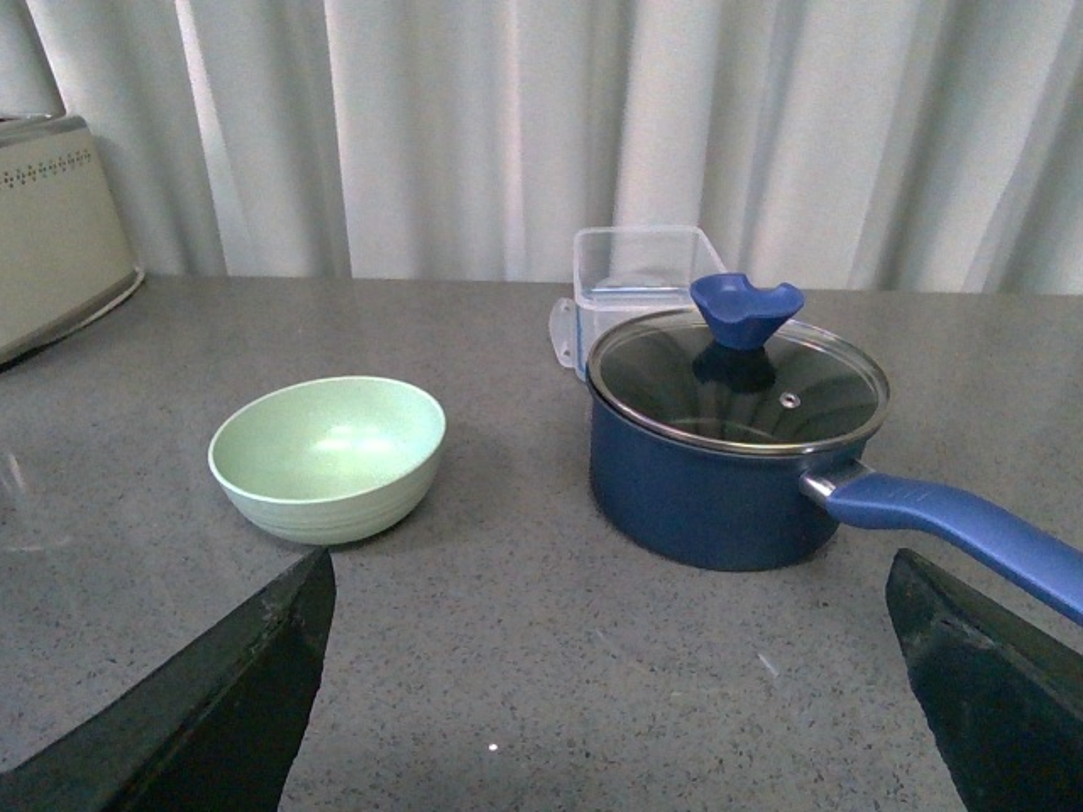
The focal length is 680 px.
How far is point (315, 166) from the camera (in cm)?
75.2
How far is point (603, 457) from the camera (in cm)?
39.6
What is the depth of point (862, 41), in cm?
62.3
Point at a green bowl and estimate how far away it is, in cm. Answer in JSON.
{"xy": [325, 460], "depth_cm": 45.0}
